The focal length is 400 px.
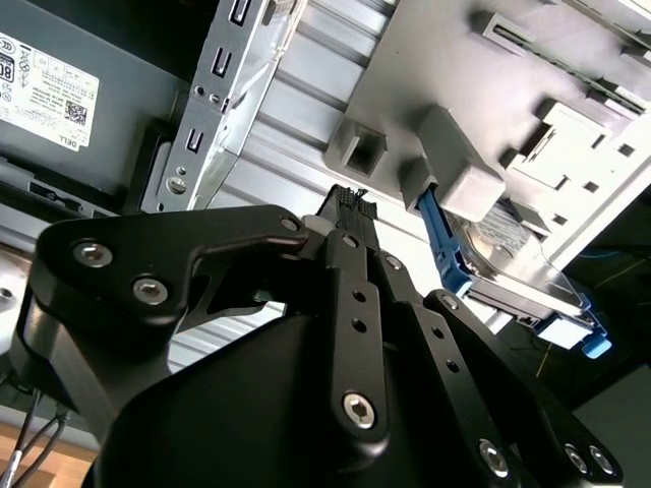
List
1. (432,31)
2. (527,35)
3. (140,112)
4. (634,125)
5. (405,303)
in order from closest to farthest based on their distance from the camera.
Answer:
(405,303), (140,112), (527,35), (432,31), (634,125)

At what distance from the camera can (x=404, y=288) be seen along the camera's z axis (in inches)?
4.62

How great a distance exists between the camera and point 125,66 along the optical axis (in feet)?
0.599

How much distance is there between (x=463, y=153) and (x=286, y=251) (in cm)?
16.2

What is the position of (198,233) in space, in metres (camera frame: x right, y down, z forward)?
(-0.028, -0.002, 0.091)

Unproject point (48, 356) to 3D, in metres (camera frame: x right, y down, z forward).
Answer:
(-0.052, 0.022, 0.075)

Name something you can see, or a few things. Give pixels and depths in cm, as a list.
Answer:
- disk [519, 268]: 26.4 cm

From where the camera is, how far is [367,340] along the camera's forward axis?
81 millimetres

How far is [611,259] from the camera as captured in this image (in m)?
1.317

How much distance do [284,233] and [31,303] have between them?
57 mm

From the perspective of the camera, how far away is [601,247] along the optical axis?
1.143 metres

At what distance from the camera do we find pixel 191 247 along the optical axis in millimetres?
86

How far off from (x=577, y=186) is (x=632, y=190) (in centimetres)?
5.1

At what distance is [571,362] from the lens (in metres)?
1.598

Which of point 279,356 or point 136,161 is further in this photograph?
point 136,161

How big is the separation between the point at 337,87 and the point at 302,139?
54mm

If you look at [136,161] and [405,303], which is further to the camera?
[136,161]

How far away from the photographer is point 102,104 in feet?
0.630
